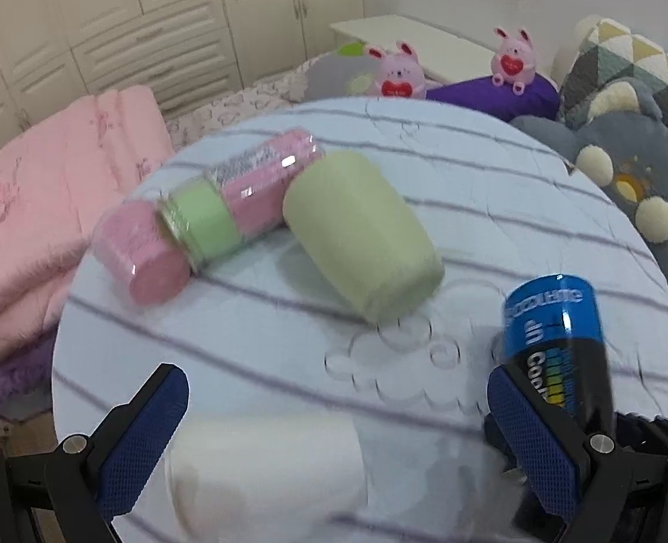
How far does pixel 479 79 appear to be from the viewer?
0.73 meters

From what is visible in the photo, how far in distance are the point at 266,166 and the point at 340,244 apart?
9.1 centimetres

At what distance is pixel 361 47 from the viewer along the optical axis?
119.8 cm

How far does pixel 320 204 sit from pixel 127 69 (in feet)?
5.86

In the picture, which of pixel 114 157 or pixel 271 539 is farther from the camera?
pixel 114 157

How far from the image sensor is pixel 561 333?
15.4cm

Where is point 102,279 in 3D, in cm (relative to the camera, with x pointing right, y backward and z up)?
(-21.3, -28.4, -0.8)

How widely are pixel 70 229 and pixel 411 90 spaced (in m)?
0.74

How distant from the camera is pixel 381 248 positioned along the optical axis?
8.16 inches

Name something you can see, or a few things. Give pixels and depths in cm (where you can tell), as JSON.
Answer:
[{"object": "pink cup", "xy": [137, 252], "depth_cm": 23.2}, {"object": "pale green cup", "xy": [360, 240], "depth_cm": 21.2}, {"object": "white cup", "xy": [267, 470], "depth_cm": 13.6}, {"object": "pink quilt", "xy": [9, 227]}, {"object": "round table", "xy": [548, 204], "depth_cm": 29.4}, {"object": "grey plush pillow", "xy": [644, 193]}]

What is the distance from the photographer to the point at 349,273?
0.704ft

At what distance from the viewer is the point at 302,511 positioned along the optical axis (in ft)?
0.46

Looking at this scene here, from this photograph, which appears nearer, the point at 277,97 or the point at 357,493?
the point at 357,493

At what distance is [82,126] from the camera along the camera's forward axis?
34.99 inches

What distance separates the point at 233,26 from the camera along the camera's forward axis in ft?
4.87

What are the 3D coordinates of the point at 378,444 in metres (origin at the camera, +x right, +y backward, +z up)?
(0.026, -0.193, -0.101)

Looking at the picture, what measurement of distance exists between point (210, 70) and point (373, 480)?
1.95 metres

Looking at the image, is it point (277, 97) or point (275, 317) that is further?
point (277, 97)
